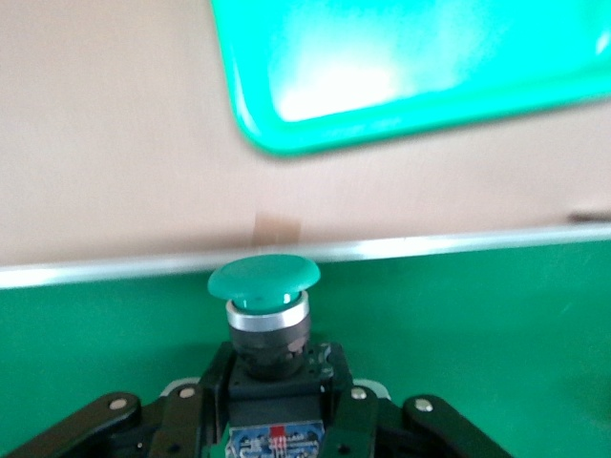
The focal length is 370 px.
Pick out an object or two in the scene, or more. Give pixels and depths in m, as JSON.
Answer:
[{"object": "green-capped button", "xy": [264, 286], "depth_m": 0.121}]

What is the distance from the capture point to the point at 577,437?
0.177 metres

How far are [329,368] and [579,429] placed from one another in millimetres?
140

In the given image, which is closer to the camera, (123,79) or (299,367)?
(299,367)

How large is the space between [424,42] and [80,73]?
8.22 inches

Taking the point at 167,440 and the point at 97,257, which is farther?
the point at 97,257

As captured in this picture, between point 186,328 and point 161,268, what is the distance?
0.097 feet

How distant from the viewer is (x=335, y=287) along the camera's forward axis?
16.7 cm

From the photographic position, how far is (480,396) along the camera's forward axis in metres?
0.174

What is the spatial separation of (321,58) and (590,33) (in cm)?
16.1

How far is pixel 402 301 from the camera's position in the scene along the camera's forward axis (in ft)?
0.552

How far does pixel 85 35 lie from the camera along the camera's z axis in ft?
0.721

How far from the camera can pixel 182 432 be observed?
92 mm

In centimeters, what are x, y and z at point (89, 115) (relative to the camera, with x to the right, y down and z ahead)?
(-13.5, -7.1, 22.6)

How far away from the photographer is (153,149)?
228 millimetres

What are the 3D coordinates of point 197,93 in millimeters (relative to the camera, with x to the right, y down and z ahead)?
(-67, -84, 224)

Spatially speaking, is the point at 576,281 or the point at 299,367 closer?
the point at 299,367

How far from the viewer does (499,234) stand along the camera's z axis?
236mm
